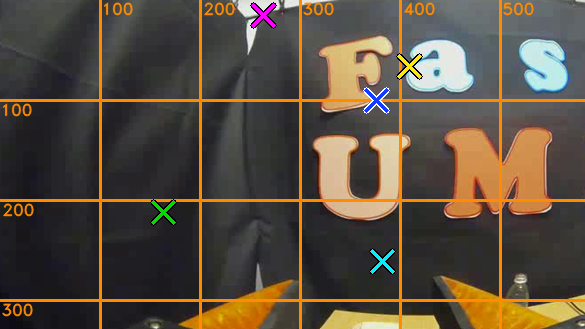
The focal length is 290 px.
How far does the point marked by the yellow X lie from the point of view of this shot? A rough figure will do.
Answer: 91 centimetres
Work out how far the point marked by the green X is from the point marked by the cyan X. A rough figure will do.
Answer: 72 centimetres
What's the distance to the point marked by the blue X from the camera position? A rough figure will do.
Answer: 95 centimetres
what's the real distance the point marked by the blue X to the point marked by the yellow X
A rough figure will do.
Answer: 19 centimetres
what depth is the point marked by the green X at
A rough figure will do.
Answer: 74 centimetres
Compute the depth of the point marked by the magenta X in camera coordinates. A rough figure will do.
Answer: 132 centimetres
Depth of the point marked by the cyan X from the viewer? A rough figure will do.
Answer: 89 centimetres
